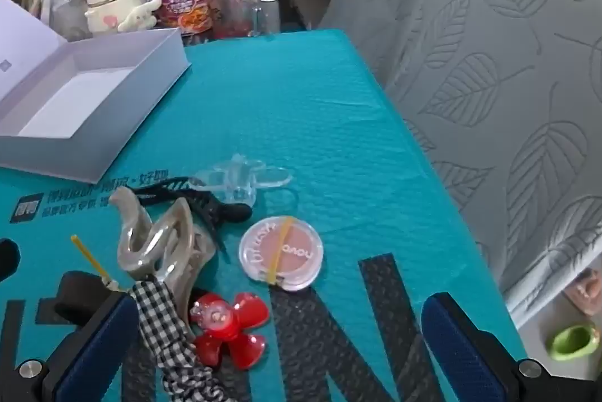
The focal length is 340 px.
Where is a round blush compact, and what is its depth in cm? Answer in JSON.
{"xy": [280, 251], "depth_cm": 21.8}
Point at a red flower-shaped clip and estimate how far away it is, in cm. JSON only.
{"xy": [224, 322], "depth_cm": 17.3}
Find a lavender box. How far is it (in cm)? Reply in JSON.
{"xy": [47, 104], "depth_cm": 41.7}
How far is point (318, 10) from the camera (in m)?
2.719
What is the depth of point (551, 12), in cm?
25.7
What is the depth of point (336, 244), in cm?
23.2
